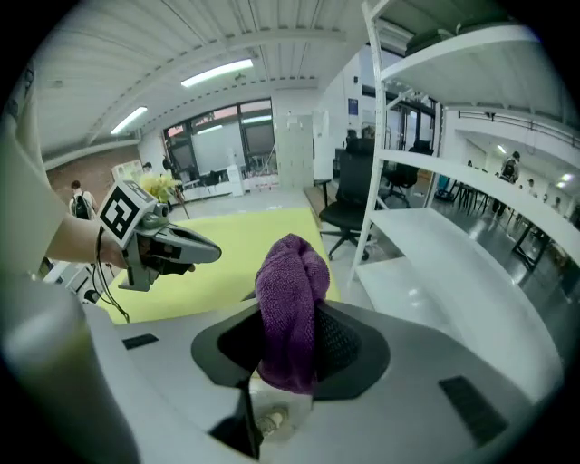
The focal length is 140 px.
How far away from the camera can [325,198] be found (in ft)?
4.695

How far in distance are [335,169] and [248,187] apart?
8.105 feet

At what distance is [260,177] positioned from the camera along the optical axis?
3651 millimetres

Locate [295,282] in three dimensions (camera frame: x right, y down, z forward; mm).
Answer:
(4, 33, 87)

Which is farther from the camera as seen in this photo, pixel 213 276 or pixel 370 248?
pixel 370 248

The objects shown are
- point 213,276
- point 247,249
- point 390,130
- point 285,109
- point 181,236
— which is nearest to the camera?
point 181,236

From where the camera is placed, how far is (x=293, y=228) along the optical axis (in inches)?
20.06

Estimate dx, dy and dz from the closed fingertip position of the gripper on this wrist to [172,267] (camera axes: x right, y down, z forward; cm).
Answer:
(-18.7, 0.6, 7.6)

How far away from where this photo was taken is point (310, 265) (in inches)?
4.01

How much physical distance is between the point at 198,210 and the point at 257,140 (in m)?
2.551

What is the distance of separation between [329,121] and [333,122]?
0.465ft

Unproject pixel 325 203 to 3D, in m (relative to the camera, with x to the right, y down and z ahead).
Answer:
(0.394, -0.317, 1.469)

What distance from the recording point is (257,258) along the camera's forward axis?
395mm

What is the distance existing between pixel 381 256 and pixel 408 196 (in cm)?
168.4

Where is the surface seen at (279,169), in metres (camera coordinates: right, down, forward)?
(-0.264, -1.566, 3.270)

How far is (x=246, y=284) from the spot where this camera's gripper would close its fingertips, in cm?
24.7

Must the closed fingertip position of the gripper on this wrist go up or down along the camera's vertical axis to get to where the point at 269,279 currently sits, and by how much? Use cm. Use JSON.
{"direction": "up", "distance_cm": 2.2}

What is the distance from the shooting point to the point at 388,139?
10.756 feet

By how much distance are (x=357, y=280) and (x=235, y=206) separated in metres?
2.993

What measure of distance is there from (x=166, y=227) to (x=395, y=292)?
1244mm

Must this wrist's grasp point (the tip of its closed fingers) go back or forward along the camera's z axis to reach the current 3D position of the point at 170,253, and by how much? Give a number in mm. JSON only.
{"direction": "forward", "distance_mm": 55}

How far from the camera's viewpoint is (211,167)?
3.672 metres

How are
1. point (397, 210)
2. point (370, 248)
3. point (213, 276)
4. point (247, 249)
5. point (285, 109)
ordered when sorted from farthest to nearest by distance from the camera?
point (285, 109), point (370, 248), point (397, 210), point (247, 249), point (213, 276)

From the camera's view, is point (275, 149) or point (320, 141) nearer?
point (320, 141)

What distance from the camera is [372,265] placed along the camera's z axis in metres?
1.037

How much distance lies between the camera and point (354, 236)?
58.08 inches

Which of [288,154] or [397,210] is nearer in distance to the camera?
[397,210]
